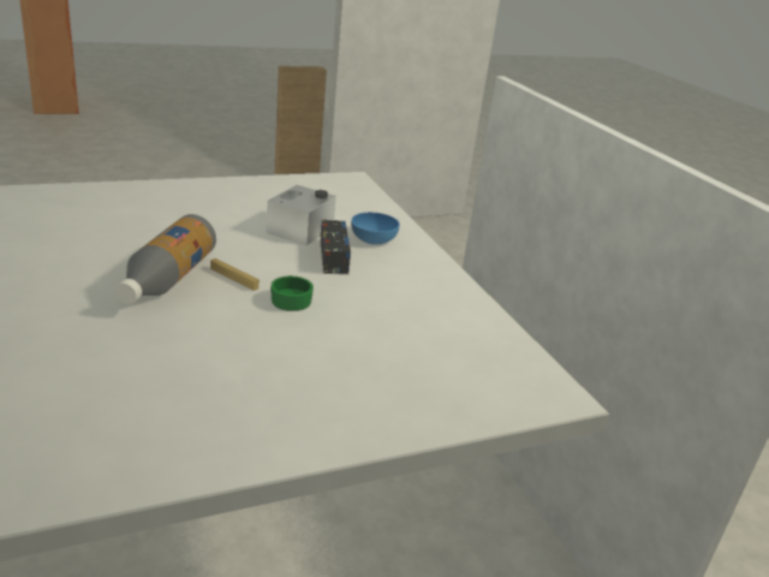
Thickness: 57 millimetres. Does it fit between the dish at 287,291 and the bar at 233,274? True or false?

false

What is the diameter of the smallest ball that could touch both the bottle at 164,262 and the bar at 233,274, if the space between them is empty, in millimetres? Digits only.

9

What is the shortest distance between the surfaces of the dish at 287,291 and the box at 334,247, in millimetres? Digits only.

69

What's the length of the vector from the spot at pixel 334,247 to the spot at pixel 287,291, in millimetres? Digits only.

114

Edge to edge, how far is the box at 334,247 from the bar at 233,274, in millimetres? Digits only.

110

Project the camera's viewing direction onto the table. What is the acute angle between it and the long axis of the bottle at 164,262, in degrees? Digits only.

10

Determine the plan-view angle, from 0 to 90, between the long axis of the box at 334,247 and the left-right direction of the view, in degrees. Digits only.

83

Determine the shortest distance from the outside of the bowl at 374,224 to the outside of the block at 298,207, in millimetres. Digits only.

36

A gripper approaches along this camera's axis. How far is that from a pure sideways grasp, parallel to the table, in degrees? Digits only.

29

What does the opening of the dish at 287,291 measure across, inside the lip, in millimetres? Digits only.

52

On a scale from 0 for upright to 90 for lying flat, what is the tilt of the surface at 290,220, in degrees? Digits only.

0

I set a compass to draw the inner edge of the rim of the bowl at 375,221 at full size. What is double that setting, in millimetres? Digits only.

79

